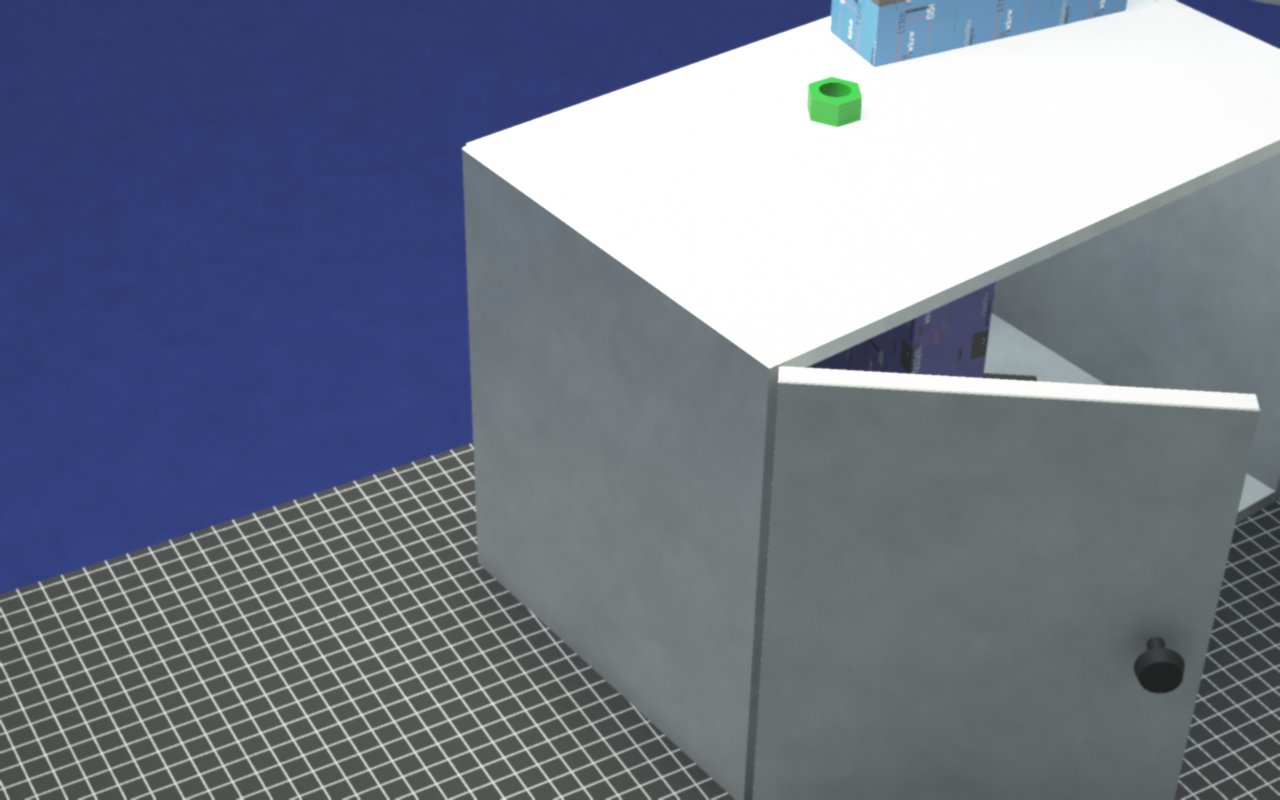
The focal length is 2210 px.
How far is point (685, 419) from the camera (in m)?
1.249
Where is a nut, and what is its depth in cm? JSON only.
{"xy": [834, 101], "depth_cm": 136.7}
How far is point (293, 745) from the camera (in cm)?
139.4
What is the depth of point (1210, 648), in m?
1.479
